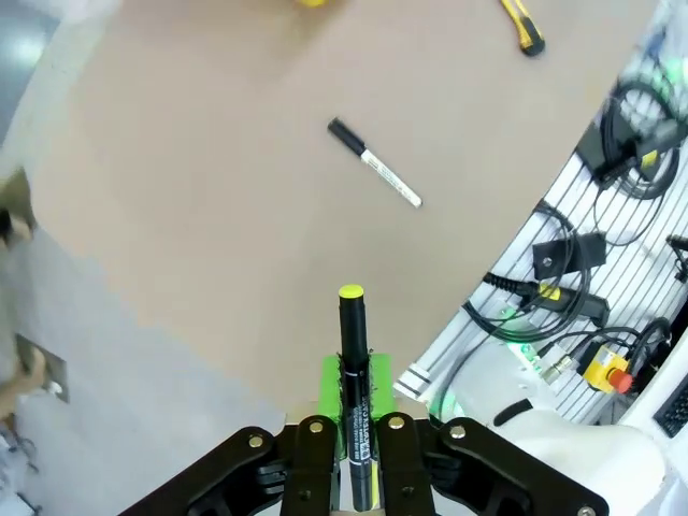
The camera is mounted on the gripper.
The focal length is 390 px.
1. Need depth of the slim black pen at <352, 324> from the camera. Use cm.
13.3 cm
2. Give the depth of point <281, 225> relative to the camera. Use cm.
45.2 cm
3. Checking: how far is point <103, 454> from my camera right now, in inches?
65.9 in
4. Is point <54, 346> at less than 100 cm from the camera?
no
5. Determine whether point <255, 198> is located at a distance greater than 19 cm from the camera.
yes
